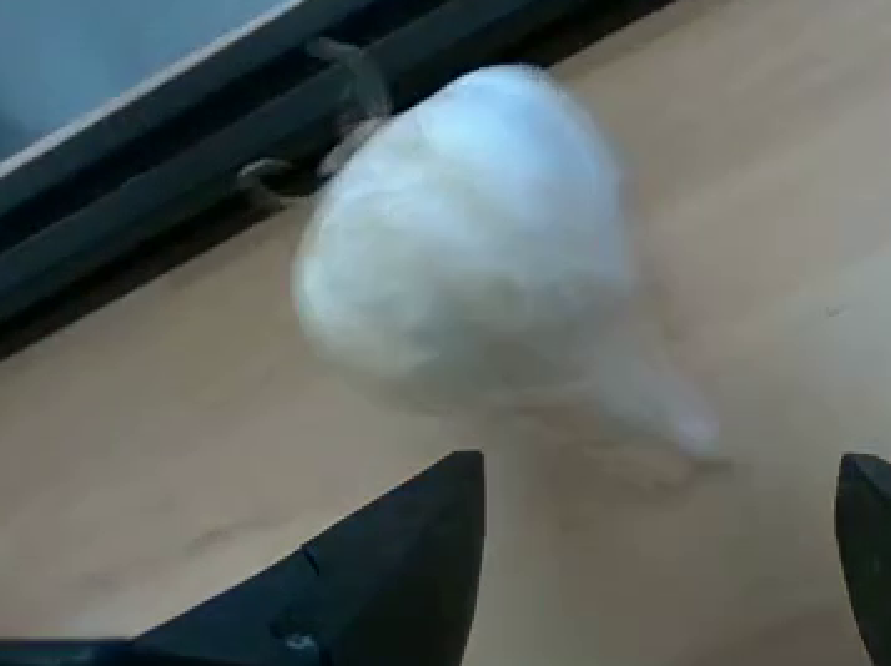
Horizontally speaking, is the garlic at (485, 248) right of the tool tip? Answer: no
